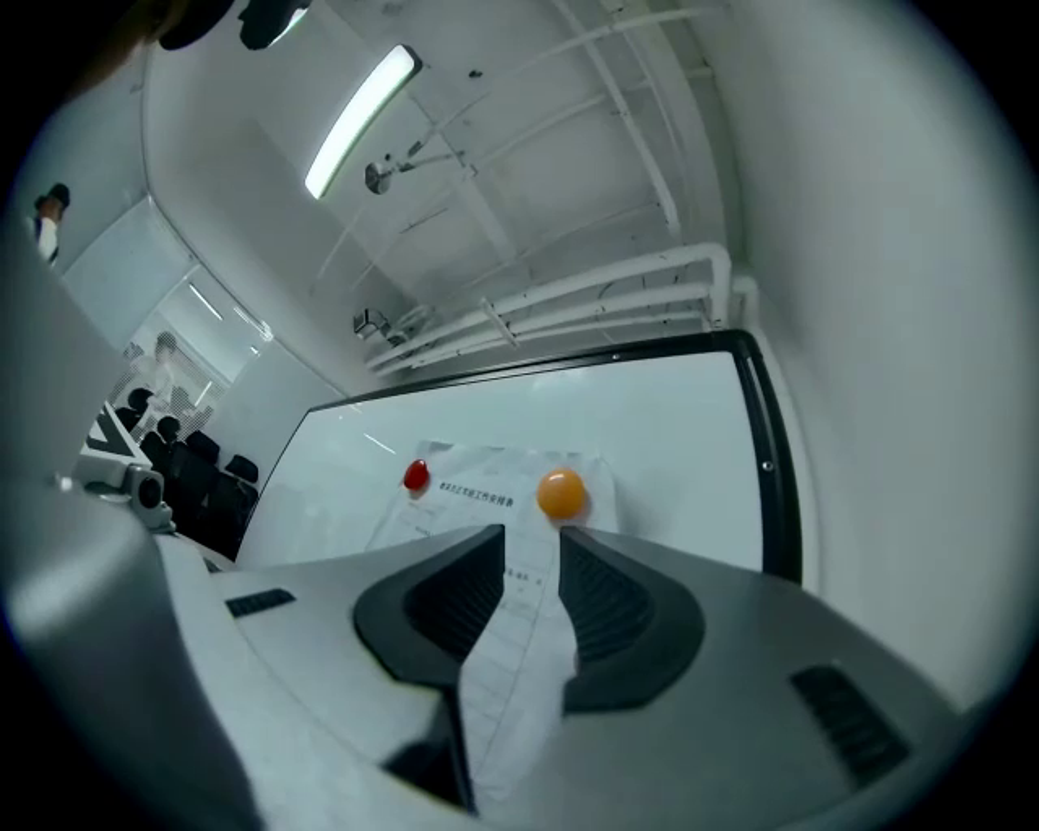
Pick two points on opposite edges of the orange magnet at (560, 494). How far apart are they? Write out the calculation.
Actual size ≈ 2.8 cm
Edges: (538, 494), (586, 494)
Apparent size = 586 - 538 = 48 px
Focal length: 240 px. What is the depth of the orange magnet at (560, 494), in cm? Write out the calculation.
Distance from the camera = focal length · actual size / apparent size = 240 · 2.8 / 48 = 14.0 cm
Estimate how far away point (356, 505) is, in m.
0.244
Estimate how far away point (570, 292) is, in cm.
141.0
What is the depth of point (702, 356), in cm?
15.0
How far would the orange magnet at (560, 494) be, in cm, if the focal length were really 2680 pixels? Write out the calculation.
Distance from the camera = focal length · actual size / apparent size = 2680 · 2.8 / 48 = 156.3 cm
